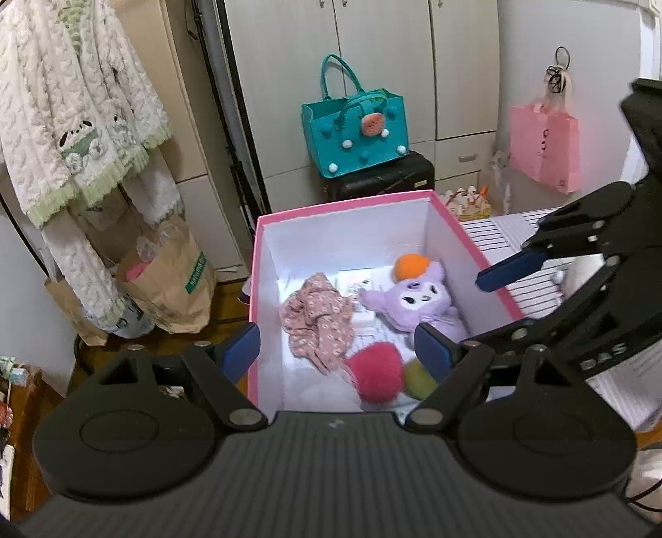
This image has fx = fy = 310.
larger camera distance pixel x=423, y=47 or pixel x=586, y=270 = Pixel x=423, y=47
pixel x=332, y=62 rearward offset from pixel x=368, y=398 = 56.8 centimetres
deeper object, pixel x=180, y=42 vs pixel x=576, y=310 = Pixel x=180, y=42
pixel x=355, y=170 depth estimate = 88.3 centimetres
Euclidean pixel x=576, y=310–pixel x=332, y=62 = 94.8 centimetres
